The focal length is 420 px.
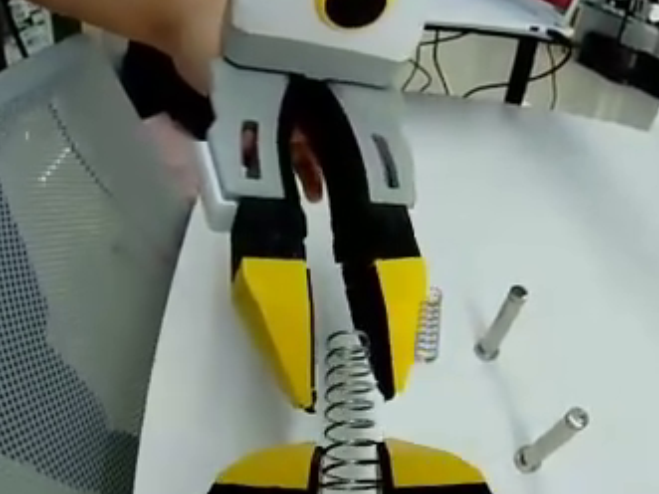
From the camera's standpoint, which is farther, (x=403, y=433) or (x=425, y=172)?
(x=425, y=172)

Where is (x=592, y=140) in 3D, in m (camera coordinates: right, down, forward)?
(0.390, -0.163, 0.529)

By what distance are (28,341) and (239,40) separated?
0.182 m

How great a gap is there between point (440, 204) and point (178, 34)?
0.259 metres

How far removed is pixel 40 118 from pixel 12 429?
0.590 ft

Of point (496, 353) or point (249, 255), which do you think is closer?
point (249, 255)

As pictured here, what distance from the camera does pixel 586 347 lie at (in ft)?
0.841

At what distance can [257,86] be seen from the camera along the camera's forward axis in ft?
0.515

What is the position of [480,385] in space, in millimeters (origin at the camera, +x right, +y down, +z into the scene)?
(91, 83, 234)

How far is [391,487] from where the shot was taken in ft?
0.263

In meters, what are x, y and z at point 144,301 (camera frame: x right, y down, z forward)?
(-0.128, 0.037, 0.270)

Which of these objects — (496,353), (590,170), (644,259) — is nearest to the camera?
(496,353)

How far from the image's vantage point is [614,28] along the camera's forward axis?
3536mm

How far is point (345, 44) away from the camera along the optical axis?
14.8 cm

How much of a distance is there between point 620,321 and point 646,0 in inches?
205.90

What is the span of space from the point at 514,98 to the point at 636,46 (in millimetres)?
4865

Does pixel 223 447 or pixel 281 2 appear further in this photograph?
pixel 223 447

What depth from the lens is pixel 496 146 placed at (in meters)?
0.468

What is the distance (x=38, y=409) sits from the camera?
17.2 centimetres

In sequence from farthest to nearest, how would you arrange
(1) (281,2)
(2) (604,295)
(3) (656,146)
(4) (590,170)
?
(3) (656,146), (4) (590,170), (2) (604,295), (1) (281,2)

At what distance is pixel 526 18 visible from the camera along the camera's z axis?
0.416 meters

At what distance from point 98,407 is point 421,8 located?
258mm

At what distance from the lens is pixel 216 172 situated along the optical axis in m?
0.142
